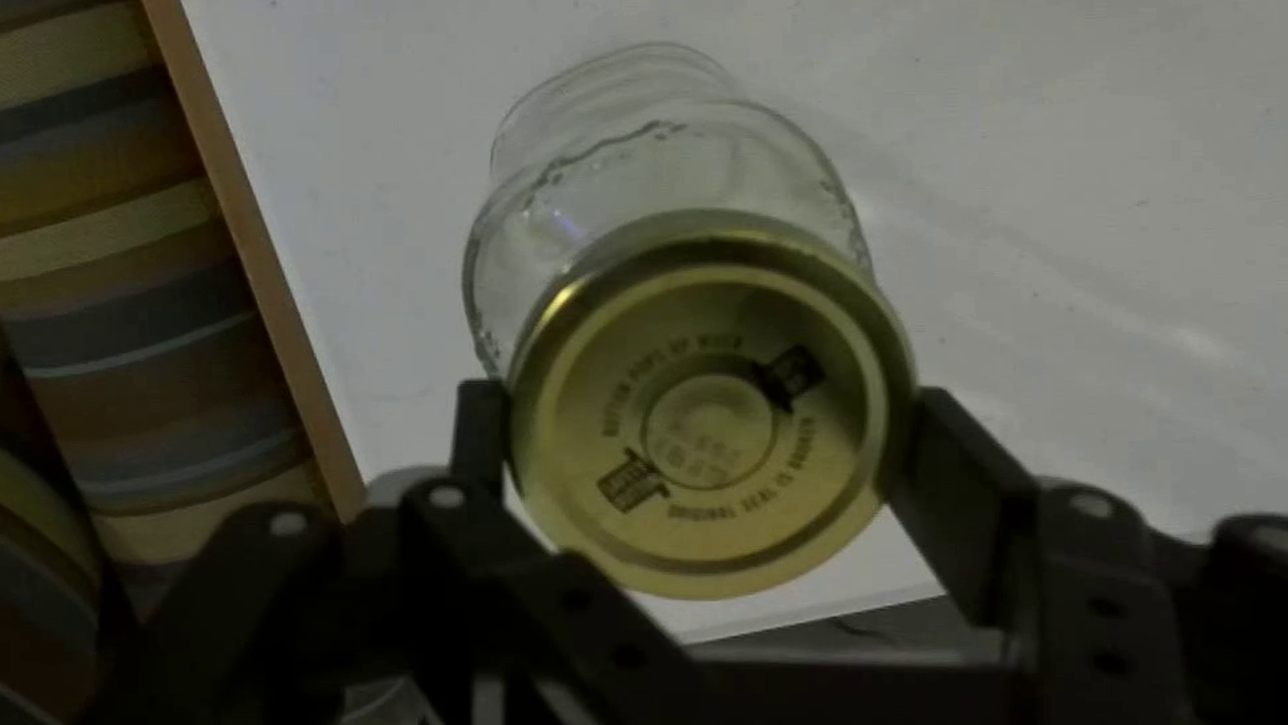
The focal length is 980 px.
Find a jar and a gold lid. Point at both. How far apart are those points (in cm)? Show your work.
Jar: at (687, 332), depth ≈ 15.5 cm
Gold lid: at (711, 379), depth ≈ 15.5 cm
Gap across the image ≈ 0.8 cm
Depth gap = 15.5 - 15.5 = 0.0 cm
Straight-line distance = √(gap across the image² + depth gap²) = √(0.8² + 0.0²) = 0.8 cm
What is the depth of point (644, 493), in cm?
16.2
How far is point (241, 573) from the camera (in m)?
0.104
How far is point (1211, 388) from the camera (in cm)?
34.7
